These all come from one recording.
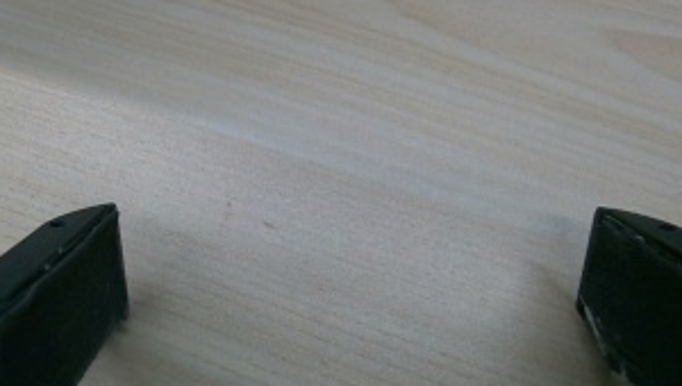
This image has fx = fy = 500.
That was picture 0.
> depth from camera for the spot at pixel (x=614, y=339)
0.083 meters
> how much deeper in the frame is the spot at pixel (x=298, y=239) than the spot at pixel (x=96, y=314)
0.036 meters
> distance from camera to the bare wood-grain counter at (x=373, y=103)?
0.125 meters
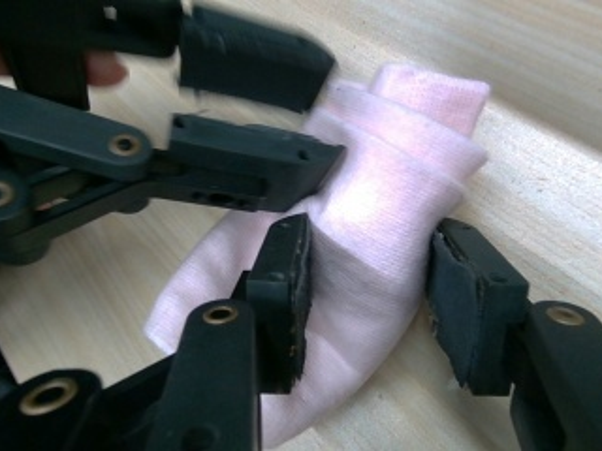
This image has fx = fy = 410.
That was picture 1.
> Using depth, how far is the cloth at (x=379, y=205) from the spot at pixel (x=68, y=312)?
0.137 meters
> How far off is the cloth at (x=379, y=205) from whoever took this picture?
0.083 meters
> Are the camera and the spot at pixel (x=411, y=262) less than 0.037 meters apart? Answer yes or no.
No
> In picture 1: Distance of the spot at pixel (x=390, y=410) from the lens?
0.109 meters
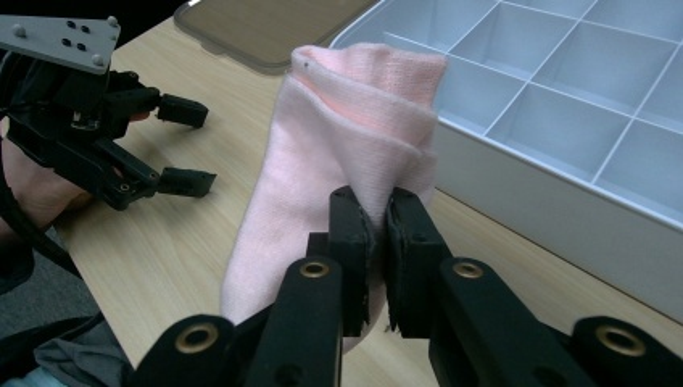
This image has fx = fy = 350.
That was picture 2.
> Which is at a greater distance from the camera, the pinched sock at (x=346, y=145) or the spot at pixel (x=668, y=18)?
The spot at pixel (x=668, y=18)
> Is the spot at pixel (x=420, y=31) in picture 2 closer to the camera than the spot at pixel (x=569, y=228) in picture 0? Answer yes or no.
No
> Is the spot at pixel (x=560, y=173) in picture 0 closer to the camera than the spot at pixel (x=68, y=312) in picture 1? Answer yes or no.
Yes
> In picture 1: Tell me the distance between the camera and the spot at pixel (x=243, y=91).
0.119 meters
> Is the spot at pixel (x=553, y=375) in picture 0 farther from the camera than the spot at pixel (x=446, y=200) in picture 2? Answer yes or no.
No
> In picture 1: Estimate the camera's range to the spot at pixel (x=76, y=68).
0.107 meters
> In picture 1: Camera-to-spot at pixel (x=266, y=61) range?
0.110 meters
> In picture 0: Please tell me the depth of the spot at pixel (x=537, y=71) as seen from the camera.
0.133 meters
